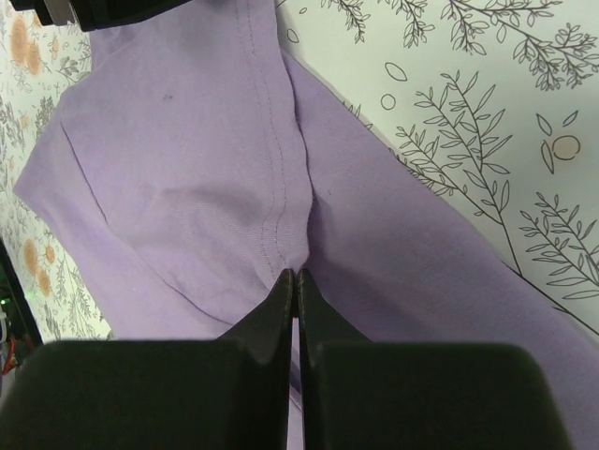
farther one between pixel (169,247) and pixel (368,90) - Pixel (169,247)
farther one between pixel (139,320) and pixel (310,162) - Pixel (139,320)
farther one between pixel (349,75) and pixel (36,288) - Pixel (36,288)
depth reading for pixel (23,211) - 39.9 centimeters
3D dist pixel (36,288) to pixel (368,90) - 41.6 centimeters
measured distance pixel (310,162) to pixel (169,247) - 10.8 centimeters
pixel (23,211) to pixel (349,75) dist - 40.9 centimeters
